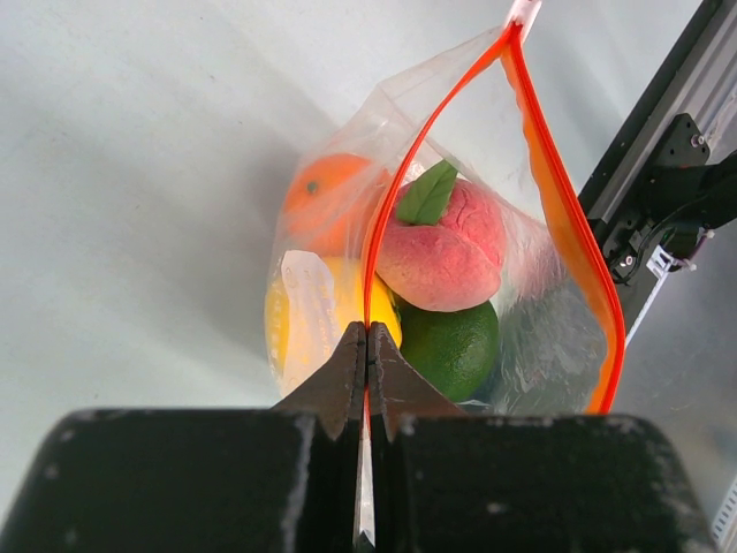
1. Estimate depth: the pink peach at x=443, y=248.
0.241 m
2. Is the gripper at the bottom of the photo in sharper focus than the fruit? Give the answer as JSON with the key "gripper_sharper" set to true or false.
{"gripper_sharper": false}
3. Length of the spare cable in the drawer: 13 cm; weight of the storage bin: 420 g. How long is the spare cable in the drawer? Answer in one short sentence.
The spare cable in the drawer is 13 cm long.
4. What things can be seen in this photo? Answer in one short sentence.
A clear zip bag holding orange, yellow, pink and green fruit is on a pale surface, with dark gripper fingers in front.
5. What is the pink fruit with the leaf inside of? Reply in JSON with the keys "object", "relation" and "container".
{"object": "pink fruit with a leaf", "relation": "in", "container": "clear plastic bag"}
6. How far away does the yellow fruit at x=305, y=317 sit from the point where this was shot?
0.202 m
